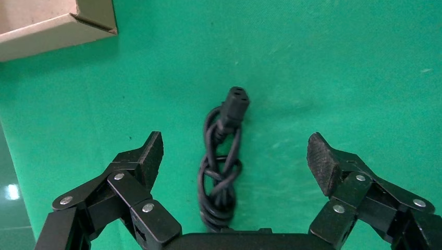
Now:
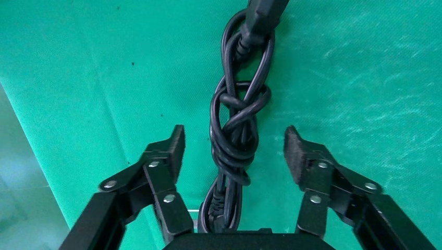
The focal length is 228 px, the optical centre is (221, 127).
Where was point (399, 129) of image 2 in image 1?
hidden
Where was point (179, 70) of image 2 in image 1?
[167, 146]
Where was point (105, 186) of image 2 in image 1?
on the gripper
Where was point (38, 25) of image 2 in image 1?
[53, 101]
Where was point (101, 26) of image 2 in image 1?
[108, 108]
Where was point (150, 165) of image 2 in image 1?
on the gripper
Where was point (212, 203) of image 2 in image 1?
out of view
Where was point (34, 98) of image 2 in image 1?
[35, 157]
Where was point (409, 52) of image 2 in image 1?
hidden
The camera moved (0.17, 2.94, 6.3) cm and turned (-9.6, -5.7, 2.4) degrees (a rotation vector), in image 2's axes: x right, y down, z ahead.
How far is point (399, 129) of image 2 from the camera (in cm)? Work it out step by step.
In image 1: hidden, so can't triangulate
Depth ≈ 16.4 cm
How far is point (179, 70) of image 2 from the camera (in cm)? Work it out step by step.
In image 1: (167, 146)
Lens distortion: small
Corrected for the turn = (167, 146) rotated by (9.6, 5.7, -2.4) degrees = (191, 109)
Parallax in y = 109 − 70 = 39 px
Pixels from centre = 109 − 127 = -18 px
Depth = (focal length × move down − pixels from centre × move ahead) ÷ parallax = (228 × 2.94 − (-18) × 6.3) ÷ 39 = (670.32 − (-113.4)) ÷ 39 = 783.72 ÷ 39 = 20.1 cm
